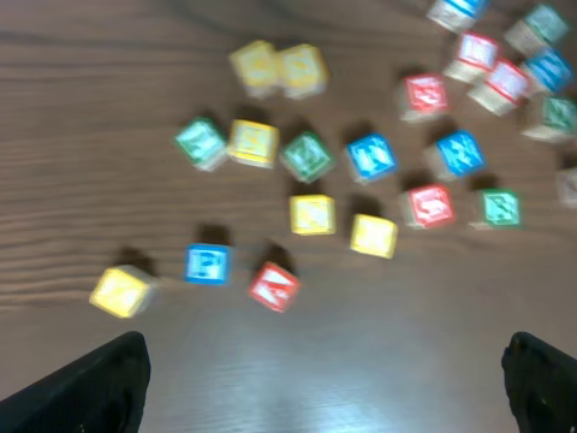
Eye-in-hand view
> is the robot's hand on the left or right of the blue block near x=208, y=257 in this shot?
right
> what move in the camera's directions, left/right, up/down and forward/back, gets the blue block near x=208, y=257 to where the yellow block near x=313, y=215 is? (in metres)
right 0.083, then up 0.034, then forward 0.010
